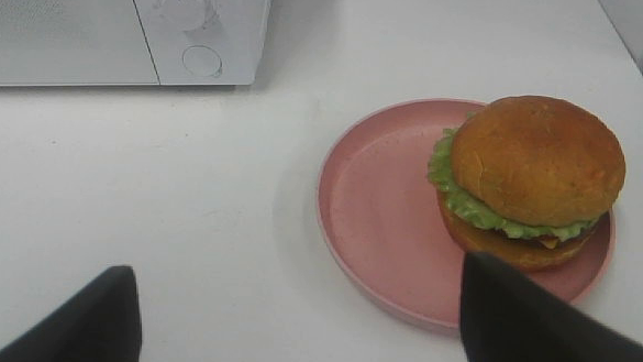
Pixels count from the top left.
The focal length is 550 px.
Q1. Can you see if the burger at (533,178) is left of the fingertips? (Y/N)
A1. N

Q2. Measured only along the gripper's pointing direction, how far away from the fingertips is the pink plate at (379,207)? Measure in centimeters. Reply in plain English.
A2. Projected onto the approach axis, the distance from the fingertips to the pink plate at (379,207) comes to 28.9 cm.

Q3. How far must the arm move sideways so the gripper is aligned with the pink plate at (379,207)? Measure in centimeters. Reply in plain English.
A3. The lateral move that lines the hand up with the pink plate at (379,207) is 7.0 cm right.

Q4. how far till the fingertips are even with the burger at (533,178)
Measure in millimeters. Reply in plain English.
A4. The forward offset of the burger at (533,178) from the gripper's fingertips along the approach axis is 203 mm.

